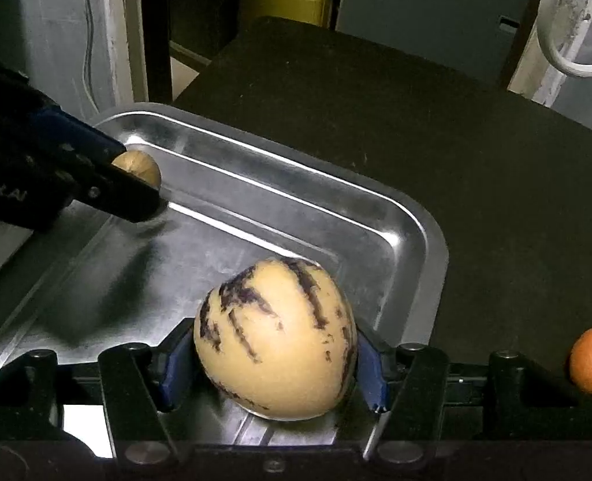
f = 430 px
Prompt: What's farther from the viewpoint: the spot at (x=585, y=121) or the spot at (x=261, y=439)? Tell me briefly.
Response: Looks like the spot at (x=585, y=121).

Prompt: how far is the spot at (x=261, y=439) from the spot at (x=483, y=149) in real life
Round it. Tell me briefly.
Response: Estimated: 24 cm.

Prompt: From the camera, how far is the spot at (x=141, y=188)? Round it. Tell me briefly.
Response: About 17 cm.

Prompt: closer to camera: the spot at (x=483, y=149) or the spot at (x=177, y=314)? Answer in a sentence.
Response: The nearer one is the spot at (x=177, y=314).

